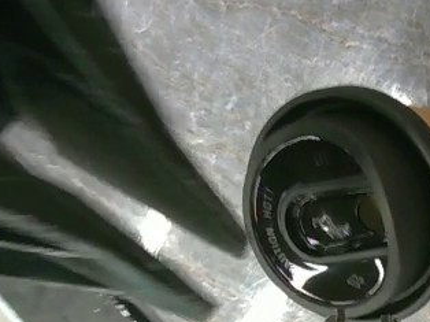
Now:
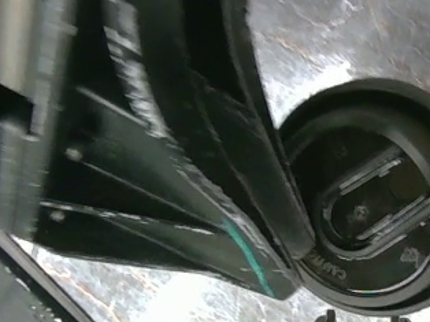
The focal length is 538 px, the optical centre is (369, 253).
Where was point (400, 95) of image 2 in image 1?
moved
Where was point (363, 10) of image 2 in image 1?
out of view
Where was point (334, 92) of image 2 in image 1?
moved
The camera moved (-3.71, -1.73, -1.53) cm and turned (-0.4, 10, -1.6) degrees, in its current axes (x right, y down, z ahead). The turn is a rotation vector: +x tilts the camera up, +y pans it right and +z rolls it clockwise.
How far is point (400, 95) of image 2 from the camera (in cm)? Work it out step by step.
Same point in image 1: it moved, so can't triangulate
Estimated depth ≈ 18.0 cm
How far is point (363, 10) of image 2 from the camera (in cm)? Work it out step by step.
Same point in image 1: out of view, so can't triangulate
Estimated depth ≈ 27.0 cm
